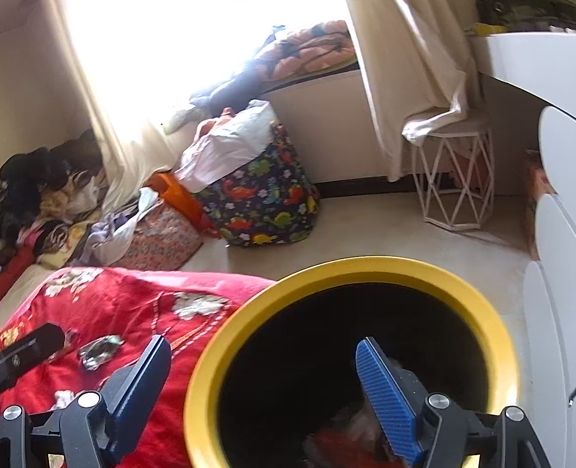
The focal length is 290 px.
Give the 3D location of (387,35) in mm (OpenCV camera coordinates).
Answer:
(388, -757, 873)

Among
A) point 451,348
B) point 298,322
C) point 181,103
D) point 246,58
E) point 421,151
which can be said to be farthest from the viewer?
point 181,103

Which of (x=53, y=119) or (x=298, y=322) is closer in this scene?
(x=298, y=322)

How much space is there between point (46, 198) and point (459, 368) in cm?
198.3

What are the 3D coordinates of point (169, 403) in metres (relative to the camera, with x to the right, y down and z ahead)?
(-0.117, 0.168, 0.238)

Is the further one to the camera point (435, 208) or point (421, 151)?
point (435, 208)

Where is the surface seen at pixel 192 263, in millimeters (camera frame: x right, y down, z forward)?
(-520, 154, 1534)

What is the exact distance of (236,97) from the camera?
133.3 centimetres

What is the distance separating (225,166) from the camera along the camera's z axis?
1128 mm

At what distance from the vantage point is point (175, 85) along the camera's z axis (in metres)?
1.741

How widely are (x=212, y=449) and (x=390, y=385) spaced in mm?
168

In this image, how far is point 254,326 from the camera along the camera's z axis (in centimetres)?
28.8

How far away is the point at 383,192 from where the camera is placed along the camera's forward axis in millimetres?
1449

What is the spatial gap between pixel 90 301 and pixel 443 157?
1340mm

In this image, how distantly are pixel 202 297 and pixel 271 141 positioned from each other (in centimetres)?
94.8

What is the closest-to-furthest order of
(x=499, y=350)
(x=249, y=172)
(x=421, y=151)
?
(x=499, y=350)
(x=421, y=151)
(x=249, y=172)

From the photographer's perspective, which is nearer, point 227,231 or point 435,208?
point 435,208

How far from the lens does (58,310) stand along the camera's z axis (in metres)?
0.468

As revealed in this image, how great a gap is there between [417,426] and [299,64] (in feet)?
4.714

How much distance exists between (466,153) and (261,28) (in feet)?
4.106

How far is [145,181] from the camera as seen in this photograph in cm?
160.0

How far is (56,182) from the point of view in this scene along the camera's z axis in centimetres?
134.3

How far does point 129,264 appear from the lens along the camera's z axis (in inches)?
52.00
